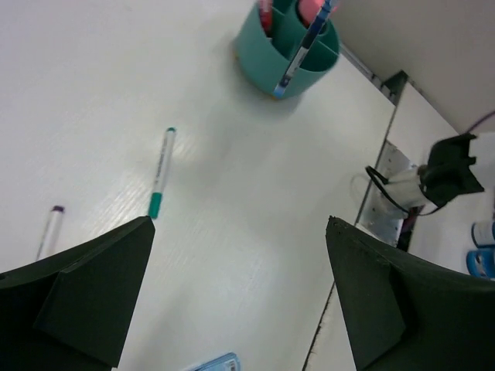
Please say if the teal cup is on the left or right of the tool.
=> right
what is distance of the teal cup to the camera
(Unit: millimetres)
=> 427 mm
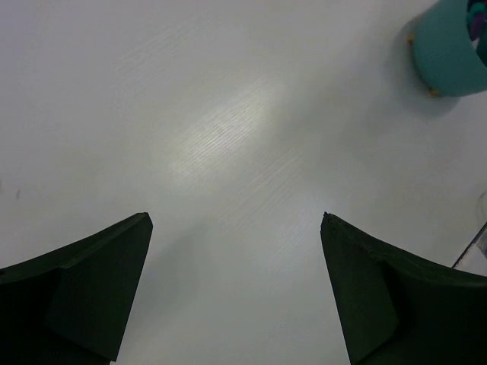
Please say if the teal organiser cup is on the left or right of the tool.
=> right
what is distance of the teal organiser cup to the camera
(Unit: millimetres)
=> 393 mm
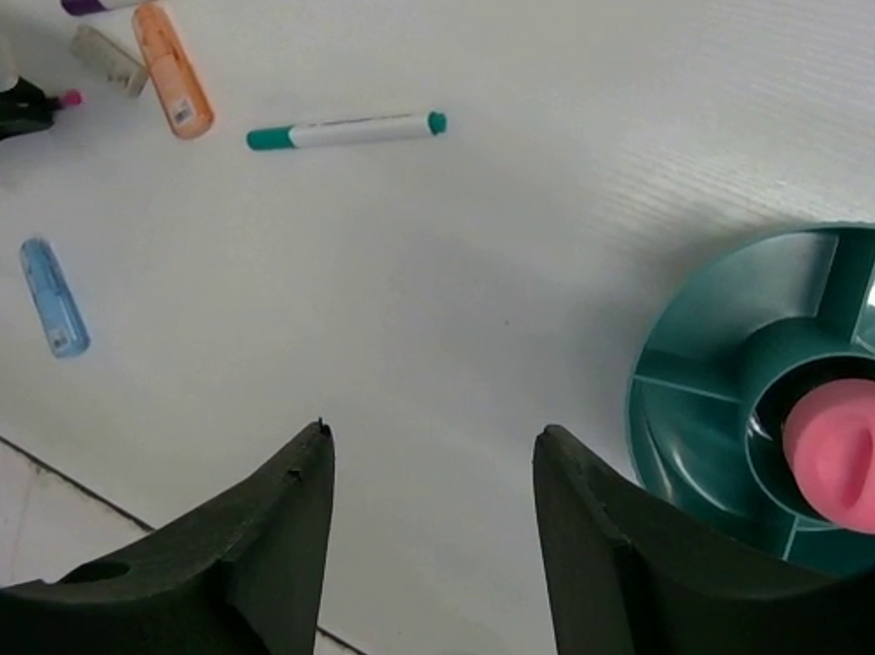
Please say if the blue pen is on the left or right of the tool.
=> left
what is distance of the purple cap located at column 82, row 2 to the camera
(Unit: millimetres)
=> 437 mm
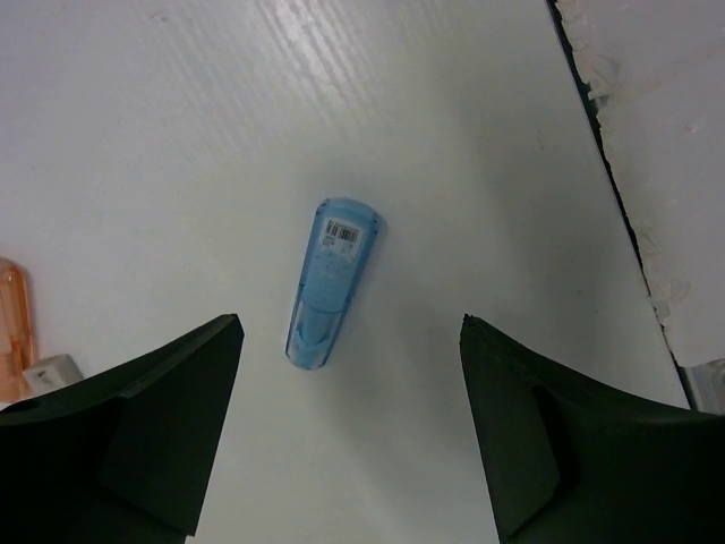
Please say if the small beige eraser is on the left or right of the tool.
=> left
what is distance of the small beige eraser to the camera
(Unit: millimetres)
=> 234 mm
